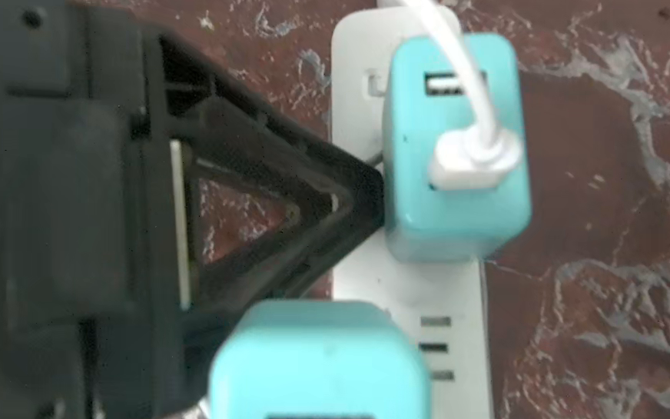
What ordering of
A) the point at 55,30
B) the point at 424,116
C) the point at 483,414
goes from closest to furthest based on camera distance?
the point at 55,30 < the point at 424,116 < the point at 483,414

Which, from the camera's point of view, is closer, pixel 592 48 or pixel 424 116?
pixel 424 116

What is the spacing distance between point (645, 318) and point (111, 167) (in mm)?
154

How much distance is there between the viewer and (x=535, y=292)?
6.54 inches

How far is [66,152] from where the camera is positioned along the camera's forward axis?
79 mm

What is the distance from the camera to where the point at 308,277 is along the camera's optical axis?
4.79 inches

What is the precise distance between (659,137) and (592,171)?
0.074ft

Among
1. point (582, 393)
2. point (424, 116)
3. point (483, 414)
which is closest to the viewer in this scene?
point (424, 116)

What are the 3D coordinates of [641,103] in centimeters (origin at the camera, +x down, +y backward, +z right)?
(-3.2, -16.9, 9.8)

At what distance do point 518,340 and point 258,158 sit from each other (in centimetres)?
10.0

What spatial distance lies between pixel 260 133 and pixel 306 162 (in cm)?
1.6

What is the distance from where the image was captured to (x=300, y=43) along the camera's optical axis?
191 mm

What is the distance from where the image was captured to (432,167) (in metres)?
0.099

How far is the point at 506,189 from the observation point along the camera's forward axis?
10.2 centimetres

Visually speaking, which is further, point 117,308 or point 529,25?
point 529,25

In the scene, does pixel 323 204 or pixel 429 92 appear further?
pixel 323 204

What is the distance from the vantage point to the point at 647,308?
0.161 m

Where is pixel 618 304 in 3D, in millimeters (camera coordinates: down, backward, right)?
(25, -162, 84)

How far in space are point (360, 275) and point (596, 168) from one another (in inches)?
3.31

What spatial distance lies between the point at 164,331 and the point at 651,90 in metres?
0.163

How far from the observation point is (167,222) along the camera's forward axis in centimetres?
8.9

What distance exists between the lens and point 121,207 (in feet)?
0.275

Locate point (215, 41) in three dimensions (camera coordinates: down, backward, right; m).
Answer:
(-0.062, -0.197, -0.047)
